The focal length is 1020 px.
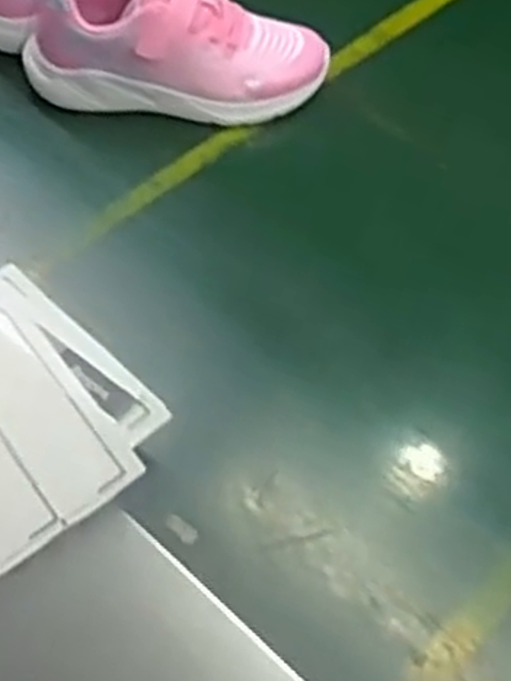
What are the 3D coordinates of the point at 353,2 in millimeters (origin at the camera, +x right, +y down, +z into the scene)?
(85, -295, 877)

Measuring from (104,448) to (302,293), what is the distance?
206mm

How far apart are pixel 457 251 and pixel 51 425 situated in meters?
0.326

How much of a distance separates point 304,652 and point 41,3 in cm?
49.1

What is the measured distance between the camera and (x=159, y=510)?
1.966 ft

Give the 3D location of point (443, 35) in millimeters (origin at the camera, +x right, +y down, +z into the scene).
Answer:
(159, -258, 857)

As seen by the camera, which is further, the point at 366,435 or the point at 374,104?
the point at 374,104

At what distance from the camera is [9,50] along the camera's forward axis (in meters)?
0.783

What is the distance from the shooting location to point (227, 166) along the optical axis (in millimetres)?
747

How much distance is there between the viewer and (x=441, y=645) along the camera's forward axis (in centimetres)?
57.4

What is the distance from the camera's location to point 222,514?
0.603m

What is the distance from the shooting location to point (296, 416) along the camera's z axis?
0.659 meters

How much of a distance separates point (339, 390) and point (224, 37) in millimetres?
278

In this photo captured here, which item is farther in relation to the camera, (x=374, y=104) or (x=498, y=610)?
(x=374, y=104)

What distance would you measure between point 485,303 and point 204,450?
226mm

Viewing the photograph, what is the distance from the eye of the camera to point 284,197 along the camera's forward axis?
29.10 inches

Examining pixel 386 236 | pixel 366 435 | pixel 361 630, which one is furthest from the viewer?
pixel 386 236

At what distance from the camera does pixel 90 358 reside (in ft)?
1.954

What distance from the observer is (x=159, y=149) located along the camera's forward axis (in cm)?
75.8

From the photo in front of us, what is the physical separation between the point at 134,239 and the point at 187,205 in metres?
0.048

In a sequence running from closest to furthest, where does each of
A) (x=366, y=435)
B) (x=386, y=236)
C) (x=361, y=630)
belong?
(x=361, y=630) → (x=366, y=435) → (x=386, y=236)

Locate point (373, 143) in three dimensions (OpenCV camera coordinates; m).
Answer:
(0.090, -0.151, 0.777)
